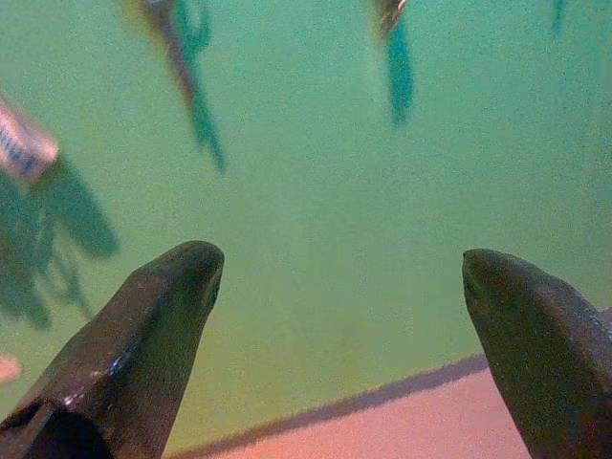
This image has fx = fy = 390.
sensor-to-point at (171,229) distance	18.7 centimeters
measured depth of the point at (568,404)	6.3 centimeters
the point at (529,327) observed depth	7.3 centimeters
the point at (551,322) depth (from camera)	6.7 centimeters
